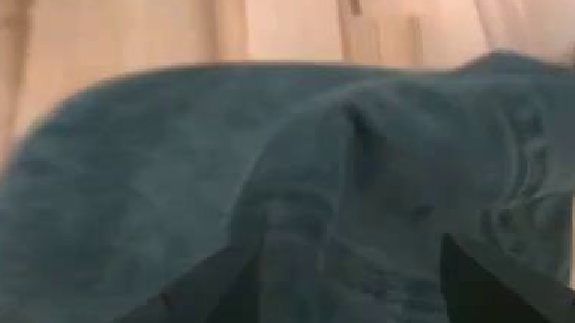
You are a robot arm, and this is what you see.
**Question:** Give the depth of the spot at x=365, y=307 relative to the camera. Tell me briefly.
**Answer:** From the lens, the spot at x=365, y=307 is about 170mm away.

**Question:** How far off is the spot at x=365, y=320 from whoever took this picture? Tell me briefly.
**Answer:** Measured from the camera, the spot at x=365, y=320 is 168mm away.

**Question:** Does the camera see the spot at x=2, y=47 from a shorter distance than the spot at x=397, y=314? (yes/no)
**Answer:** No

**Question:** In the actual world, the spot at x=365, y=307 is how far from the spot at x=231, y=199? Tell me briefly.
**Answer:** The spot at x=365, y=307 and the spot at x=231, y=199 are 63mm apart.

